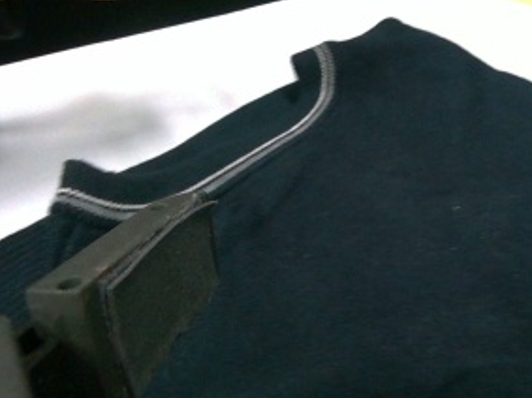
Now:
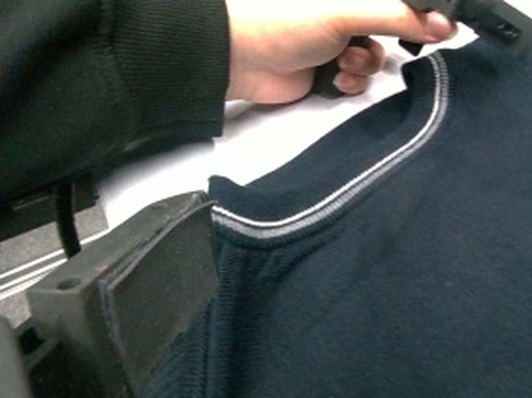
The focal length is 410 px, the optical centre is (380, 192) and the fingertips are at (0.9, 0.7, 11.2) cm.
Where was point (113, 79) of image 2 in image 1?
out of view
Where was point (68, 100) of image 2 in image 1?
out of view
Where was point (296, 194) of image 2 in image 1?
[166, 179]
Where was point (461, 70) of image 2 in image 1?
[347, 61]
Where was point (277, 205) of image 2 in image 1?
[143, 189]
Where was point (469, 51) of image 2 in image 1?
[355, 44]
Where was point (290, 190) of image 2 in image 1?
[160, 175]
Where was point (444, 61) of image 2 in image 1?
[331, 52]
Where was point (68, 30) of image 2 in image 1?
out of view
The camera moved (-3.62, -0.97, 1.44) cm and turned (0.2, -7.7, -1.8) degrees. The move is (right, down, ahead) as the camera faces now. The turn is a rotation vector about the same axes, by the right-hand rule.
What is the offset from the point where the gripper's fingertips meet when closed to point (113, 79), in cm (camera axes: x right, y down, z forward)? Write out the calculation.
In image 1: out of view, so can't triangulate
Estimated depth ≈ 19.2 cm
Right of the camera = (x − centre x) × depth ÷ focal length = (113 − 380) × 19.2 ÷ 410 = -12.5 cm
Down from the camera = (y − centre y) × depth ÷ focal length = (79 − 192) × 19.2 ÷ 410 = -5.3 cm
From the fingertips = (right, down, depth) − fingertips = (-12.5, -5.3, 19.2) − (0.9, 0.7, 11.2) = (-13.4, -6.0, 8.0) cm
Between the fingers? no
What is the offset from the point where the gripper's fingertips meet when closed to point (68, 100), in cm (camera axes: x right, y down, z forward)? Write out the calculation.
In image 1: out of view, so can't triangulate
Estimated depth ≈ 18.5 cm
Right of the camera ≈ -14.3 cm
Down from the camera ≈ -4.2 cm
From the fingertips = (right, down, depth) − fingertips = (-14.3, -4.2, 18.5) − (0.9, 0.7, 11.2) = (-15.2, -4.9, 7.3) cm
Between the fingers? no
